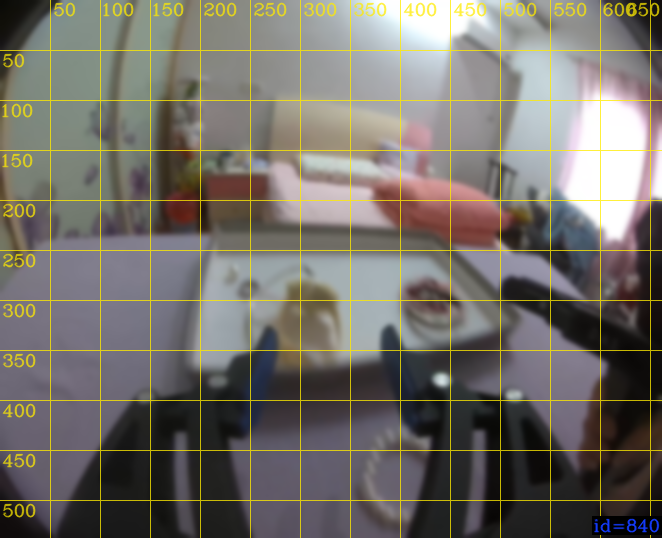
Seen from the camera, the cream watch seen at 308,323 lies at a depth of 22.5 centimeters.
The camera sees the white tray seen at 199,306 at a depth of 18.6 centimeters.
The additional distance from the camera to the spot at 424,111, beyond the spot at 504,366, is 177.6 centimeters.
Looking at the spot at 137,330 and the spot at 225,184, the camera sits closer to the spot at 137,330.
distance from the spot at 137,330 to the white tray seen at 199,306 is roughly 7.1 centimeters
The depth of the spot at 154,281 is 23.0 centimeters.
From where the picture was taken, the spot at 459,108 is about 202.0 centimeters away.
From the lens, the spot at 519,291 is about 14.2 centimeters away.
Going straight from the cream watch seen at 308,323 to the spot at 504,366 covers 21.2 centimeters.
